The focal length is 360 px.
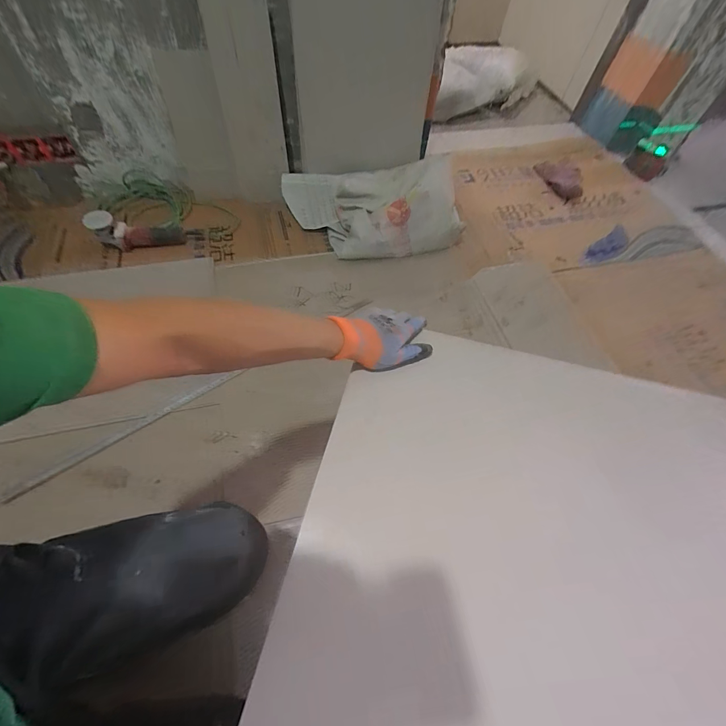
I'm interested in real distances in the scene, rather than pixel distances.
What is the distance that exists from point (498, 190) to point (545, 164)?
0.683 ft

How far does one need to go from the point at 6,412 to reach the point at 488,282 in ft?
3.63

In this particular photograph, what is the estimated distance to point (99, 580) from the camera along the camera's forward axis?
350 mm

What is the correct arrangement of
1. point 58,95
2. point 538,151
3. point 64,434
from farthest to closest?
point 538,151
point 58,95
point 64,434

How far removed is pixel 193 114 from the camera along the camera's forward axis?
3.584 ft

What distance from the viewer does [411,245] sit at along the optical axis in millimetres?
1120

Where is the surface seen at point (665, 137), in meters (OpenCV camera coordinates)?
(1.073, -0.797, 1.358)

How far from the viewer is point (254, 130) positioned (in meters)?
1.10

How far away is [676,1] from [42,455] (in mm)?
2098

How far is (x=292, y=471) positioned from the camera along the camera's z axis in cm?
78.9

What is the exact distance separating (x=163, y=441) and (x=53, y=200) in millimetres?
925

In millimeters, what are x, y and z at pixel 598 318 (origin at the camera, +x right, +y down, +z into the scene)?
(677, -125, 1075)

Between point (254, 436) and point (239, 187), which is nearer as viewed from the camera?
point (254, 436)

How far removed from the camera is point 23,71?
907mm

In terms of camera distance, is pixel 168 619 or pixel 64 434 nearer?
pixel 168 619

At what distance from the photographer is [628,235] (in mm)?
1244

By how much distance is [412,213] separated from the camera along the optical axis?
108.7 centimetres

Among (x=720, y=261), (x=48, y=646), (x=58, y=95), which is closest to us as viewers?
(x=48, y=646)

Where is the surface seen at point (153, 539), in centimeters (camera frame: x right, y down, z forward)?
(-22.9, 19.4, 37.6)

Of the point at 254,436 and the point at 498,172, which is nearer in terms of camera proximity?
the point at 254,436

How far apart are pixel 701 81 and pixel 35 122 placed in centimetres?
205.2

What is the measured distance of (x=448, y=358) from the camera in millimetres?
527

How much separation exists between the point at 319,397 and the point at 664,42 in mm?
1569
